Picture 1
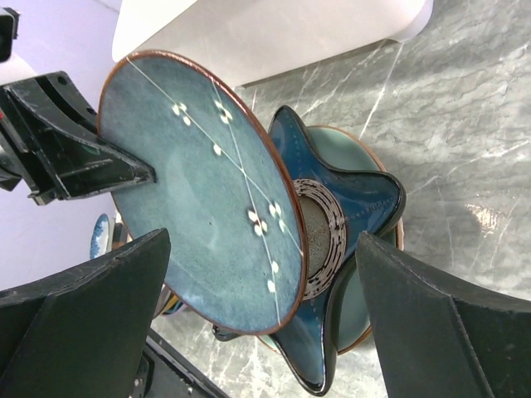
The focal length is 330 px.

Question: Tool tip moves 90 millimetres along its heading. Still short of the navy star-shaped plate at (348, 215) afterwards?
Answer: no

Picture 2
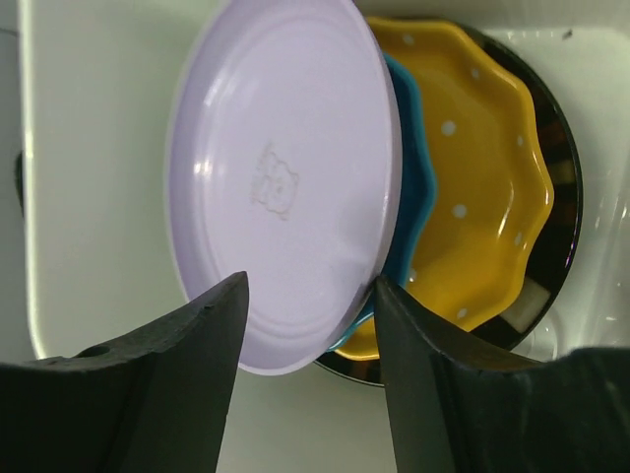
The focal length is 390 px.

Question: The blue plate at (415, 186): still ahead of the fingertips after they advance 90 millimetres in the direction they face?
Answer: no

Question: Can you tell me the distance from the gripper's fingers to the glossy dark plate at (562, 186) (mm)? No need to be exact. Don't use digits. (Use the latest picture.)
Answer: one hundred thirty-six millimetres

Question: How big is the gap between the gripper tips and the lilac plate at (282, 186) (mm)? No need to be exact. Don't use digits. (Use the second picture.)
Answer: eighty millimetres

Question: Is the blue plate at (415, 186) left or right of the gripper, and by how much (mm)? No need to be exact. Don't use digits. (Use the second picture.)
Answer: forty-six millimetres to the right

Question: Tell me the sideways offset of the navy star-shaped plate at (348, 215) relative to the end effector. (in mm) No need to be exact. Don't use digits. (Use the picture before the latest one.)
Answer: sixty-three millimetres to the right

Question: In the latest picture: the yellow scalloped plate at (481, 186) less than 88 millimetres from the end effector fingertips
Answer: no

